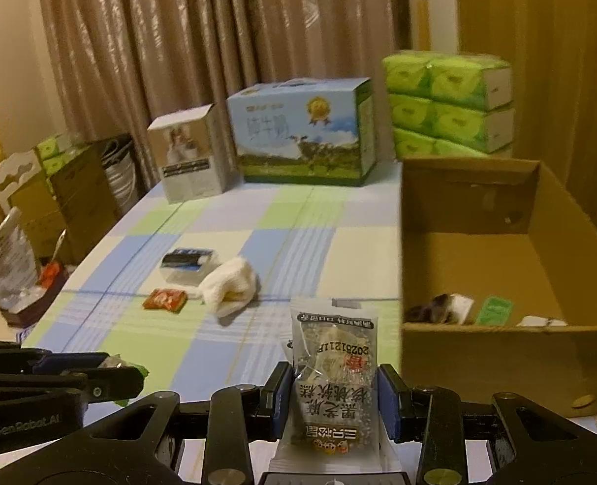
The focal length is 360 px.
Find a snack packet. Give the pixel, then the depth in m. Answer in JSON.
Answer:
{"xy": [335, 377], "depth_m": 0.128}

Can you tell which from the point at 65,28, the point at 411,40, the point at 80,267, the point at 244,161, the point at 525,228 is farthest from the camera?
the point at 65,28

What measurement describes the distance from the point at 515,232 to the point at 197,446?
0.526 m

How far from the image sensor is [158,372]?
40.1cm

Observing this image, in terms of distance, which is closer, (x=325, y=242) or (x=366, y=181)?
(x=325, y=242)

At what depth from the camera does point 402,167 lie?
1.634ft

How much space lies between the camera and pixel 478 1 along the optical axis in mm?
566

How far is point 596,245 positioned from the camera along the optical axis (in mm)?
282

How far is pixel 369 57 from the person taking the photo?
140.3cm

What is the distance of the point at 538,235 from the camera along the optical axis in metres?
0.459

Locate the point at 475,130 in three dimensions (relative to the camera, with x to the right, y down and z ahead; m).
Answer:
(0.308, -0.207, 0.584)

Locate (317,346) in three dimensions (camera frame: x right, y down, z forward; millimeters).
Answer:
(7, 39, 137)

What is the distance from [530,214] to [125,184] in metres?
1.628

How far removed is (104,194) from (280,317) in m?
1.322

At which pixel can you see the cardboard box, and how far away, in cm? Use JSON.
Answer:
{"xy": [521, 268], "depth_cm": 44.5}

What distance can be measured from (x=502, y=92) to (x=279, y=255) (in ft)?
1.561

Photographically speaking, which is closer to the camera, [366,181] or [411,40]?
[366,181]

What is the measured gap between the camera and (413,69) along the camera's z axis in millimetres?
637

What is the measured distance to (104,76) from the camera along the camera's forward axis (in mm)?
1577
